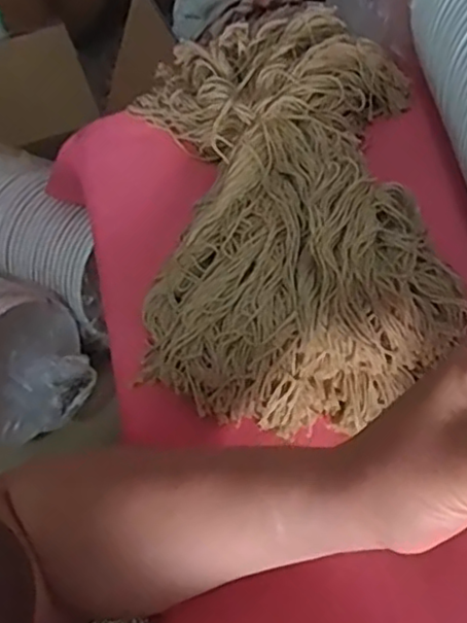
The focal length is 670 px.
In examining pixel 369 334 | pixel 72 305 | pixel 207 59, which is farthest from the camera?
pixel 72 305

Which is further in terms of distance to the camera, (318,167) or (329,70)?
(329,70)

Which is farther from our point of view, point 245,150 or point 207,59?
point 207,59

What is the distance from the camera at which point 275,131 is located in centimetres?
47.7

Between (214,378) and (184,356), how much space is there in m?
0.02

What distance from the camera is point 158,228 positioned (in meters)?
0.52

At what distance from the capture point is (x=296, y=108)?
1.596ft

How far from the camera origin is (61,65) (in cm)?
106.6

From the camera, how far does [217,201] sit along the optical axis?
47.4 cm

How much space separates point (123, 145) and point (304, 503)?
0.41 m

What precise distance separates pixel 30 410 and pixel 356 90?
0.46 m

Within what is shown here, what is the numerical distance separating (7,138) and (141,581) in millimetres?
898

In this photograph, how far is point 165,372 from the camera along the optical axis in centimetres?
41.3

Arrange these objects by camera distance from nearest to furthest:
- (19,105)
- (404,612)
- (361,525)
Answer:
(361,525)
(404,612)
(19,105)

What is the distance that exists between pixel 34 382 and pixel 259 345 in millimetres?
376

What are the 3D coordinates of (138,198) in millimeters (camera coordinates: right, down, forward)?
(-74, -90, 546)

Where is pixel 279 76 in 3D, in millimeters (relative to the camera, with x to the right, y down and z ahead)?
(36, -175, 504)

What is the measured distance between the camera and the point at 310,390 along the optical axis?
0.39 metres

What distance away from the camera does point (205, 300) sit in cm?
43.2

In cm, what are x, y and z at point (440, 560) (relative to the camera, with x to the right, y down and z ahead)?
(10.7, 12.8, 32.9)

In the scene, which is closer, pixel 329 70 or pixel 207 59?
pixel 329 70

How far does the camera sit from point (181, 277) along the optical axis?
0.46 metres

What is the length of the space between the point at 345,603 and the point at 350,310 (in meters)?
0.16
